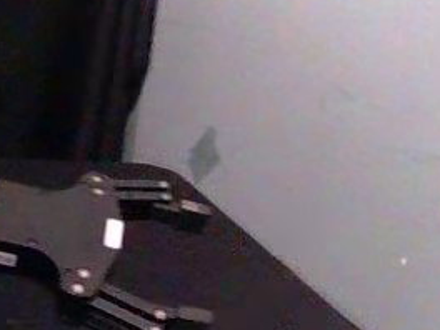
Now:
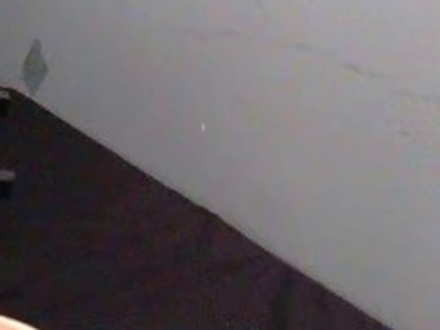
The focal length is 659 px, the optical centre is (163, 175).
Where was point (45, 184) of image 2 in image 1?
[211, 294]
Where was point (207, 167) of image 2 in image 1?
[404, 309]
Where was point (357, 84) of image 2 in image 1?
out of view
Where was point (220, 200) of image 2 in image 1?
out of view
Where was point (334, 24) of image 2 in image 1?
out of view
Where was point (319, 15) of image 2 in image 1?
out of view
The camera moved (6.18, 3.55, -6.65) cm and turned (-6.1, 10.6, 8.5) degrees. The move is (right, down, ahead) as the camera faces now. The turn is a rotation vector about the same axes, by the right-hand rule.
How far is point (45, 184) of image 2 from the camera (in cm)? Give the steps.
Same point in image 1: (211, 294)
Lens distortion: small
With the camera's turn undone = (211, 294) rotated by (6.1, -10.6, -8.5) degrees = (101, 224)
Shift in x = 101 - 45 = 56 px
Pixels from centre = 101 - 163 = -62 px
Depth = (focal length × move right - pixels from centre × move ahead) / shift = (659 × 6.18 - (-62) × (-6.65)) / 56 = (4072.62 - 412.3) / 56 = 3660.32 / 56 = 65.4 cm
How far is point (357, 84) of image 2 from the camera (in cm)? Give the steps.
Same point in image 1: out of view, so can't triangulate
Depth ≈ 48.2 cm
